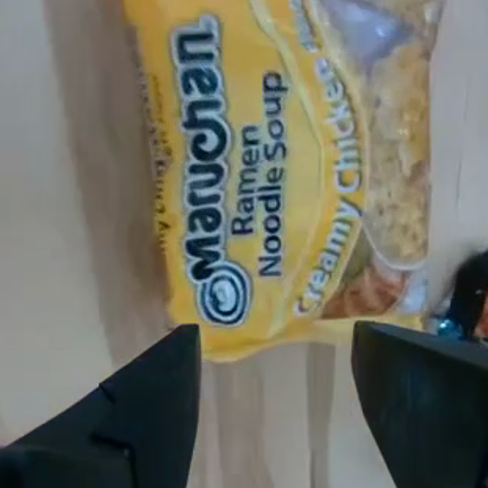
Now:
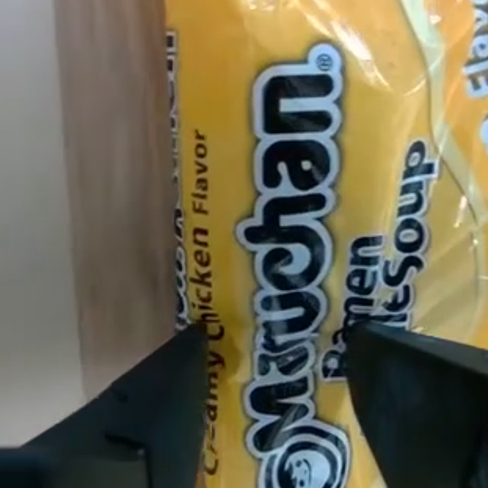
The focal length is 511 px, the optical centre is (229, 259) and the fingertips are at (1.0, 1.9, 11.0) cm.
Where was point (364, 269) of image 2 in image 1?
[251, 148]
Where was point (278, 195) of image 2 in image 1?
[193, 99]
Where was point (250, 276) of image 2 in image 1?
[184, 152]
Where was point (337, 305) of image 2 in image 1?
[235, 172]
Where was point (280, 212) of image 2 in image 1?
[195, 110]
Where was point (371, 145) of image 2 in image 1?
[239, 70]
